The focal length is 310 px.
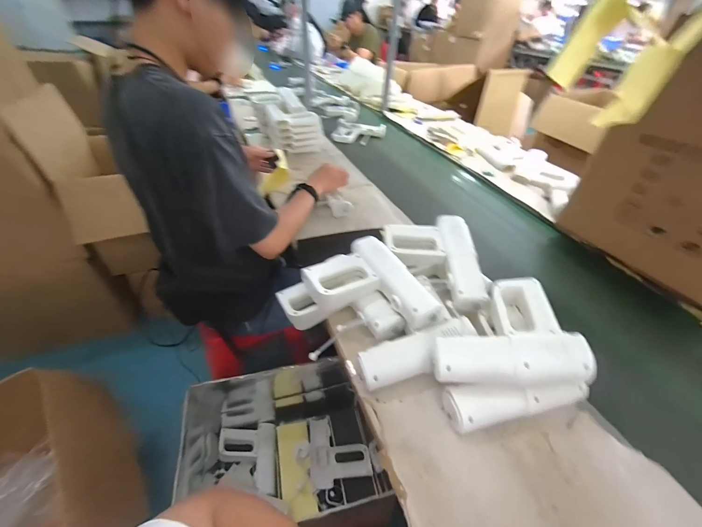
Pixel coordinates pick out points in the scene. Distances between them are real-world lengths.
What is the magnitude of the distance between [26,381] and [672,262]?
158.0 cm

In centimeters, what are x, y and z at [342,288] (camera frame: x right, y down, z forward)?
(-1.5, 4.8, 57.8)

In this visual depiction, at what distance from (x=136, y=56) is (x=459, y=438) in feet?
2.938

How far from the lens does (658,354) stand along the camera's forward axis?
0.620m

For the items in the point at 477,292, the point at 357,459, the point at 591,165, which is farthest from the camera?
the point at 357,459

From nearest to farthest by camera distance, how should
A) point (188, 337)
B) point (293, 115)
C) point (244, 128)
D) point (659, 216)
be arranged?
point (659, 216)
point (188, 337)
point (293, 115)
point (244, 128)

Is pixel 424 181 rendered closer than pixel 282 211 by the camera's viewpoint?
No

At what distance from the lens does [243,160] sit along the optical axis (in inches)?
25.04

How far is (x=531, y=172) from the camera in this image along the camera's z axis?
1128mm

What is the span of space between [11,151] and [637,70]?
164.8 cm

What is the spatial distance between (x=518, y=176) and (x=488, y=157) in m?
0.165

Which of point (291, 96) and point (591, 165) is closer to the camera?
point (591, 165)

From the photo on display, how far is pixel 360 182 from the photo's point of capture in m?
1.050

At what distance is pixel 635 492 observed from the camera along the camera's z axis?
406 mm

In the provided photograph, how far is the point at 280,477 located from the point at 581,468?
84.1cm

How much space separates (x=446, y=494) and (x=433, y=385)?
153 millimetres

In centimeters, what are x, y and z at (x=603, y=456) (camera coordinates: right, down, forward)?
(36.2, 27.6, 44.0)

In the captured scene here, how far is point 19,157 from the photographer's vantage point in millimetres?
1097

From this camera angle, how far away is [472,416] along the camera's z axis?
0.446 metres

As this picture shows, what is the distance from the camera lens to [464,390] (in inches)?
18.02

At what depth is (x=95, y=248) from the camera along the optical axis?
122.3 cm

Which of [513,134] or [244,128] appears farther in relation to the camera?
[513,134]

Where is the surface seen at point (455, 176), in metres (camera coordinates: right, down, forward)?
(0.401, -0.333, 1.176)
